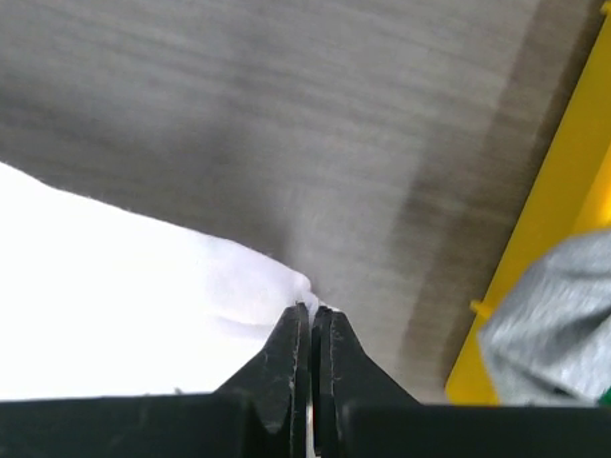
Operator: What's the z-distance of the spot at column 540, row 132 from the camera?
(A) 149 mm (B) 308 mm (C) 214 mm
Robot: C
Operator: From the camera, how far is the spot at column 367, row 180?
(A) 96 mm (B) 954 mm (C) 443 mm (D) 206 mm
Robot: D
Operator: Now determine: the spot at column 437, row 148 or the spot at column 44, row 222, which is farther from the camera?
(A) the spot at column 437, row 148 (B) the spot at column 44, row 222
Robot: A
Operator: From this vantage point, how far off is the spot at column 314, row 361?
(A) 58 mm (B) 103 mm
Robot: B
Operator: depth of the spot at column 237, row 34
(A) 382 mm (B) 185 mm (C) 90 mm (D) 43 mm
Robot: B
Operator: What's the length of the vector from the spot at column 314, row 361 to the spot at column 540, row 132?
(A) 161 mm (B) 82 mm
Robot: A
Operator: Determine the distance from the spot at column 548, row 162 to the spot at column 44, row 222.
(A) 190 mm (B) 349 mm
Robot: A
Operator: Report the depth value at the spot at column 548, row 162.
(A) 210 mm (B) 90 mm (C) 321 mm (D) 137 mm
Robot: A
